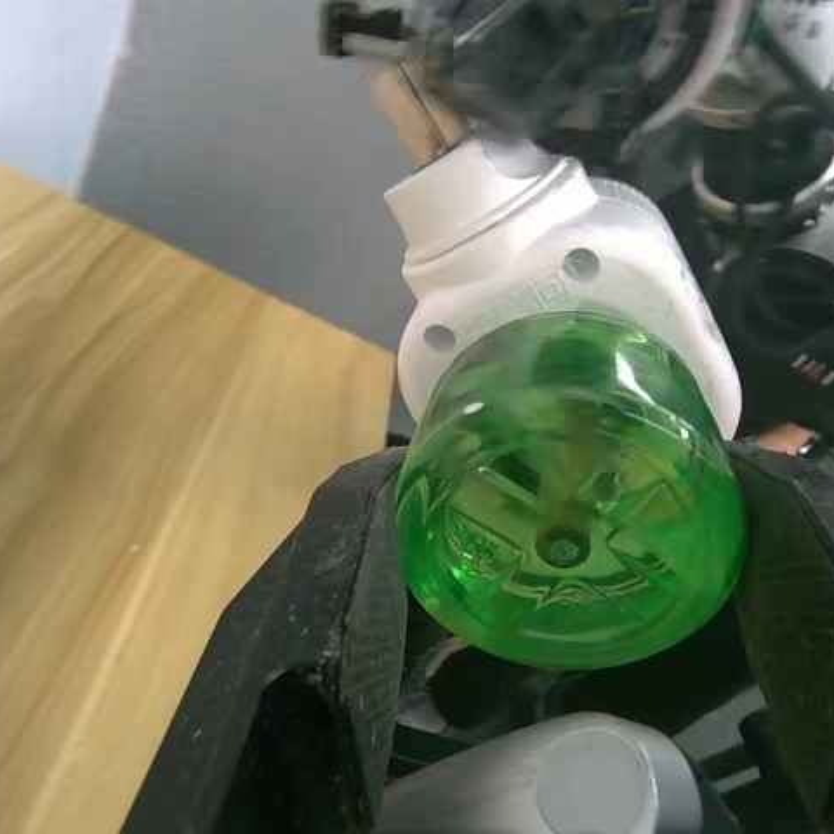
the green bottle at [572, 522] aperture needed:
41 mm
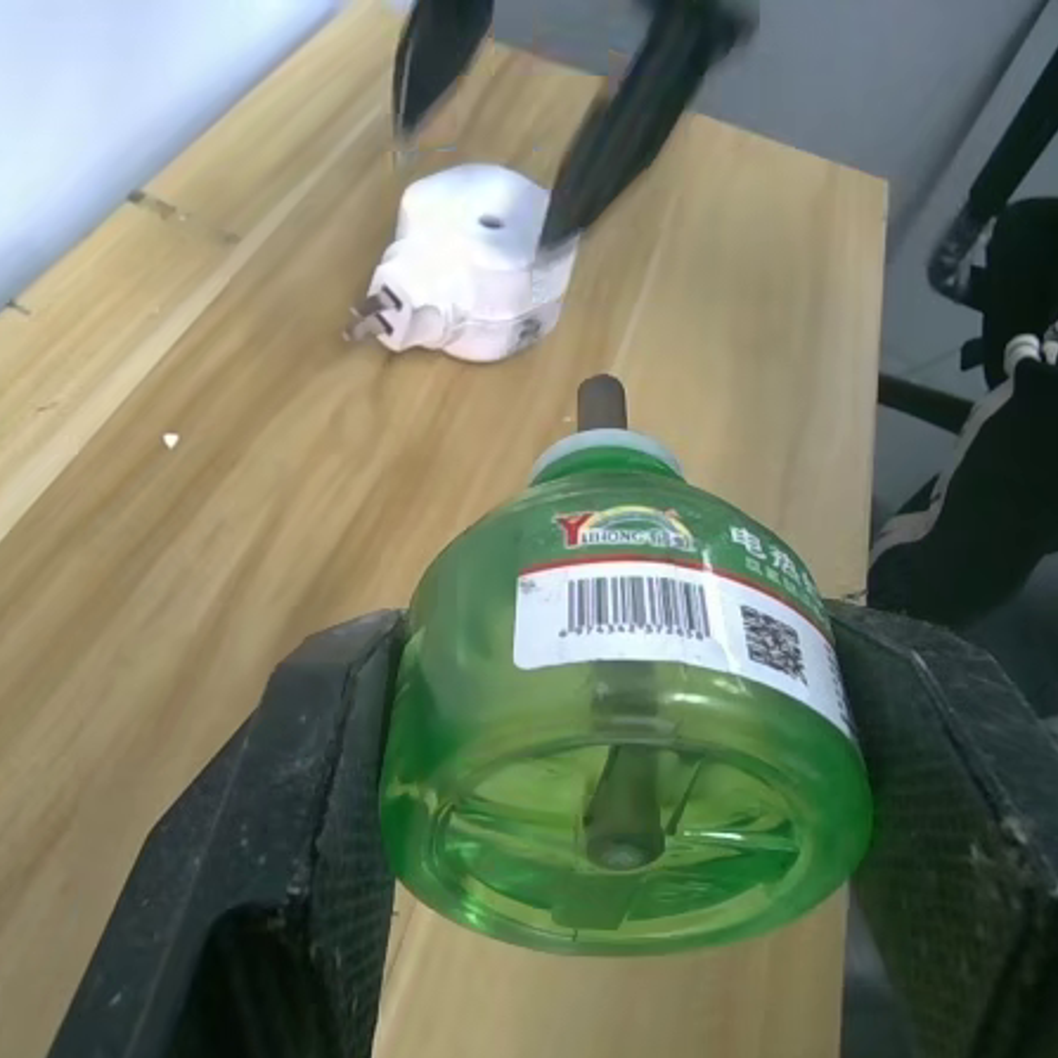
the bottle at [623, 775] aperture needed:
46 mm
